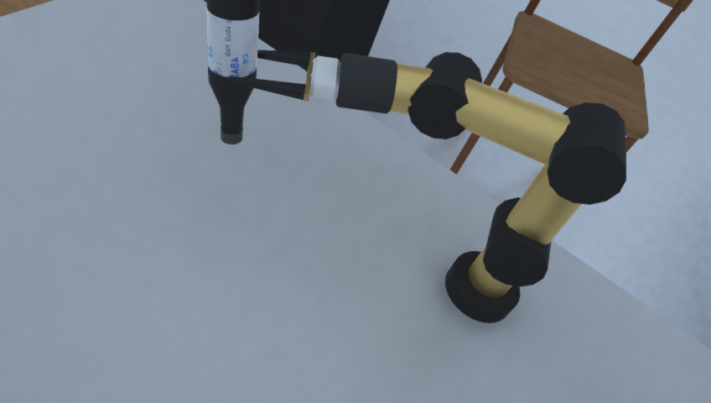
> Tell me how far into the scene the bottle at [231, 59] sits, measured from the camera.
around 0.711 m
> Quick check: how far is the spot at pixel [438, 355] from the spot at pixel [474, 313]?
around 0.085 m
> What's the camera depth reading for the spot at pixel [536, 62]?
around 1.714 m
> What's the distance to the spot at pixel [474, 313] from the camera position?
around 0.822 m
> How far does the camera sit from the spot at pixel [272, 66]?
around 1.075 m
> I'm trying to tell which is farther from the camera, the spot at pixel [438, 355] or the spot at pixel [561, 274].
the spot at pixel [561, 274]
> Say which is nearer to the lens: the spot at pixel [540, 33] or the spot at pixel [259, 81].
the spot at pixel [259, 81]
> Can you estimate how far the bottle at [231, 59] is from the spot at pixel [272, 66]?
around 0.371 m
